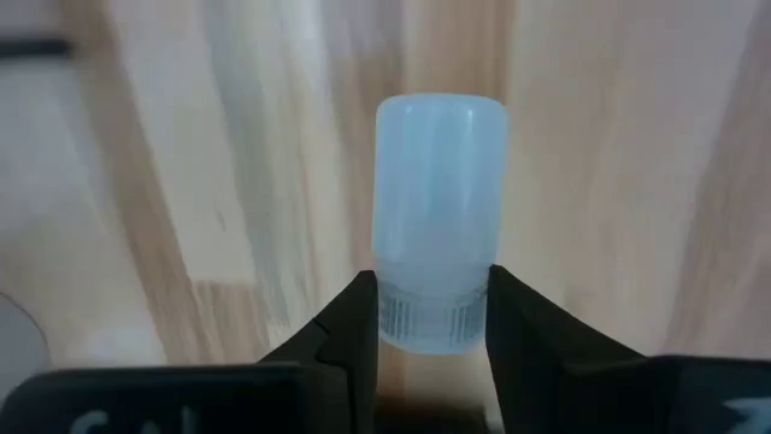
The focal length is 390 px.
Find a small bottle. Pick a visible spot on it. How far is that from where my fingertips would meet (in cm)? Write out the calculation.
Where the fingertips would meet: at (425, 289), depth: about 11.0 cm
Small bottle: at (442, 130), depth: about 9.3 cm
Ahead = object depth - fingertip depth = 9.3 - 11.0 = -1.7 cm
Right of the fingertips: about 0.3 cm
Down from the fingertips: about -4.1 cm
Total distance = sqrt(ahead^2 + right^2 + down^2) = sqrt((-1.7)^2 + 0.3^2 + (-4.1)^2) = 4.4 cm
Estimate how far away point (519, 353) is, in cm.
7.6
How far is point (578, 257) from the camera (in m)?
0.202
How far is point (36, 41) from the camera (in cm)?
18.3
